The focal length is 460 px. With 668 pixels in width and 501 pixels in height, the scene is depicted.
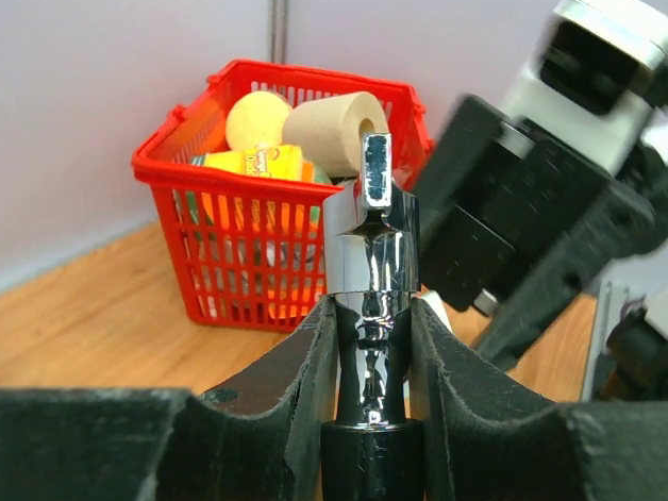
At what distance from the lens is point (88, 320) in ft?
1.98

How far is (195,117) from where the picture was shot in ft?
1.96

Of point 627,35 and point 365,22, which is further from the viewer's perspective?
point 365,22

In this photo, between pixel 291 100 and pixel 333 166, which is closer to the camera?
pixel 333 166

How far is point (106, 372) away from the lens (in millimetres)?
540

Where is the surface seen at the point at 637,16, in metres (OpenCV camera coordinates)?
(0.113, -0.087, 0.160)

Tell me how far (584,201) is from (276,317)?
0.45 m

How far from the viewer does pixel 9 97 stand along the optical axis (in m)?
0.59

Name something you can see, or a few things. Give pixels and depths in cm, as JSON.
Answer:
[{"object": "shiny chrome faucet", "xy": [371, 259], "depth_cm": 12.3}]

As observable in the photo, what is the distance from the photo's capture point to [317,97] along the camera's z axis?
823 mm

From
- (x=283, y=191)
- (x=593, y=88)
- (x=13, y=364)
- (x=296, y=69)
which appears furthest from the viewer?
(x=296, y=69)

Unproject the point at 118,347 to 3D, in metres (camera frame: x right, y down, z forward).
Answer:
(-0.255, 0.116, 0.571)

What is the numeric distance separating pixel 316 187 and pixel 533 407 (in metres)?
0.39

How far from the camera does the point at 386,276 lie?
12.3 cm

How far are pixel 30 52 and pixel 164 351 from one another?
1.298ft

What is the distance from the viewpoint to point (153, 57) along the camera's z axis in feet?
2.40

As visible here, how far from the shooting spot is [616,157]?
0.623 ft

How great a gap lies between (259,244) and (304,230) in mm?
58
